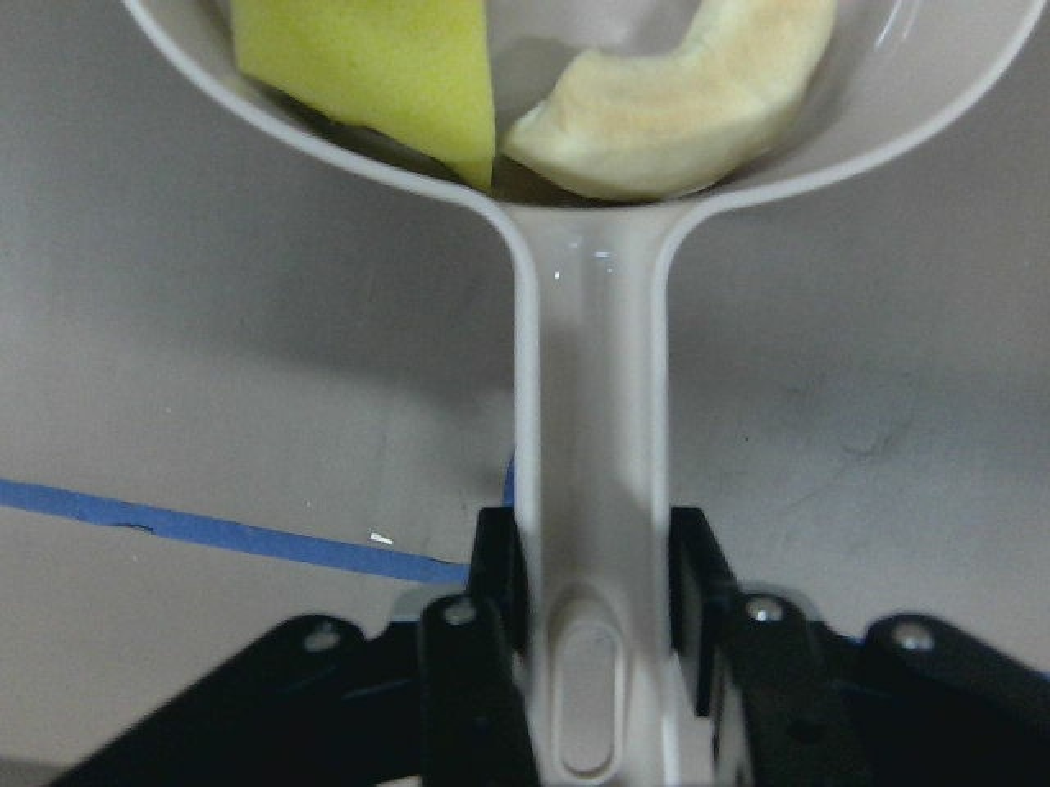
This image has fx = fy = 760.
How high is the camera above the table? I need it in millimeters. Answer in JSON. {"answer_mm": 260}
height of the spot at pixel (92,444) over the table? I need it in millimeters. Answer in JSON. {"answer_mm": 0}
